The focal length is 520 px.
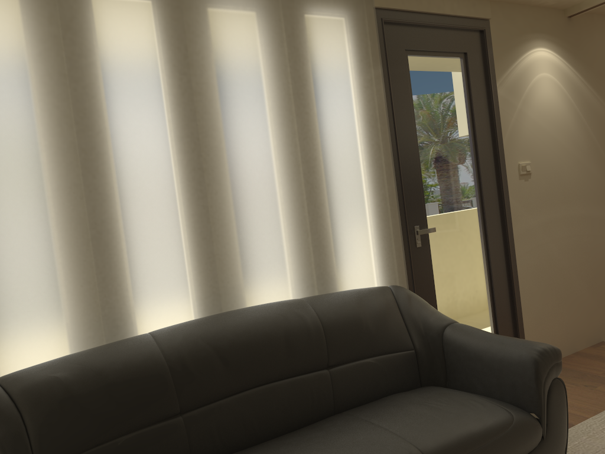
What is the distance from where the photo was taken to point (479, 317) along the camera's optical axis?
3539 millimetres

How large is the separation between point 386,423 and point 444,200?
176cm

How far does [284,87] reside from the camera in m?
2.76

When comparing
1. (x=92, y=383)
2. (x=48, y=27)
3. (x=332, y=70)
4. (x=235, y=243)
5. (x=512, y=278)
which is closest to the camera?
(x=92, y=383)

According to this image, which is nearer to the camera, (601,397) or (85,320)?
(85,320)

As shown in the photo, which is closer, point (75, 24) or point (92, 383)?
point (92, 383)

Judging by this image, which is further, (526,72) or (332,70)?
(526,72)

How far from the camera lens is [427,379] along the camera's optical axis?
260 centimetres

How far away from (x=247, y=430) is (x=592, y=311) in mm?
3185

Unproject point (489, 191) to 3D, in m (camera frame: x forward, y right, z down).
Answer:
(3.58, 1.28, -0.24)

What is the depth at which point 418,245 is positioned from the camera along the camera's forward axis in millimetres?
3234

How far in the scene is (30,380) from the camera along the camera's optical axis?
6.17 ft

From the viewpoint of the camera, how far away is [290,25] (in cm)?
279

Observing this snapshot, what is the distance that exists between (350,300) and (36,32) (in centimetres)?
181

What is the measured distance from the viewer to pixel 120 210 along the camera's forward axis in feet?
7.61

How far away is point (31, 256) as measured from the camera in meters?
2.14

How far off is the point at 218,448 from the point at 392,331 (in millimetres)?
979

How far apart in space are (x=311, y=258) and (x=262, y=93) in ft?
2.95

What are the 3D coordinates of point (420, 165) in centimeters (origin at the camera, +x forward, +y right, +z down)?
(332, 75, -39)

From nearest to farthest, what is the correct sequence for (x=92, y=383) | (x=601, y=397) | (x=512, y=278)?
(x=92, y=383) → (x=601, y=397) → (x=512, y=278)

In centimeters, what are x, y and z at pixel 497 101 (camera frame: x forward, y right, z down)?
(362, 135, -87)

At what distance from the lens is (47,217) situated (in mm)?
2174

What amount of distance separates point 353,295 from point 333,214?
505 mm
